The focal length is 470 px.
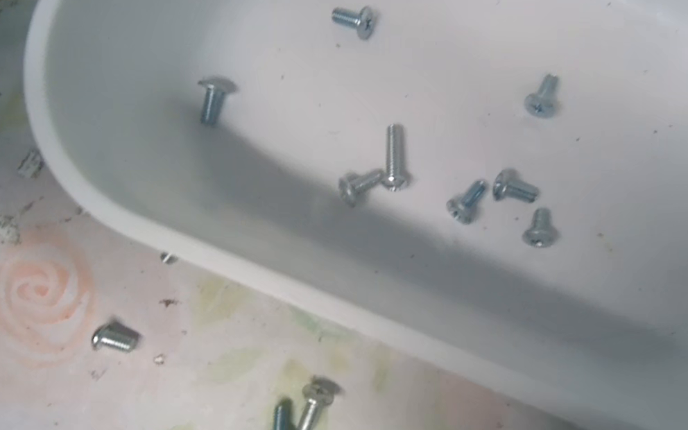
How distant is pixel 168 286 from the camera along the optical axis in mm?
192

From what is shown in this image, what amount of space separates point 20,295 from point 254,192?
0.10m

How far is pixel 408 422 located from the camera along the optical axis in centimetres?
17.5

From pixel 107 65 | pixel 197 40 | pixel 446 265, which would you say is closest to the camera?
pixel 107 65

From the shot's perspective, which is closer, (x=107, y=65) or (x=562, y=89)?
(x=107, y=65)

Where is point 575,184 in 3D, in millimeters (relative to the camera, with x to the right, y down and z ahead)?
(93, -12, 177)

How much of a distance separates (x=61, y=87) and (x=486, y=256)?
14.5 cm

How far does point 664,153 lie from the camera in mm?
174

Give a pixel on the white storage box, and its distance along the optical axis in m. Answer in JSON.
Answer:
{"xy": [46, 19], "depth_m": 0.132}

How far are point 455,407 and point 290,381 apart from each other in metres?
0.06

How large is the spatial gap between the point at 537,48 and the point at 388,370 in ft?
0.45

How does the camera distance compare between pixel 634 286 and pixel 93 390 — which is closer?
pixel 634 286

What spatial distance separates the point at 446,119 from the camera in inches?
7.32

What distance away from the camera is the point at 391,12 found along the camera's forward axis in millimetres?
195

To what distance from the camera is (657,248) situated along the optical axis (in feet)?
0.56

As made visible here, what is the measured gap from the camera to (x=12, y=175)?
0.674ft

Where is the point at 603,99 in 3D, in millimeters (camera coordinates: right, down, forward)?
(107, -44, 179)

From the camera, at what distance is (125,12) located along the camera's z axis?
0.16 meters
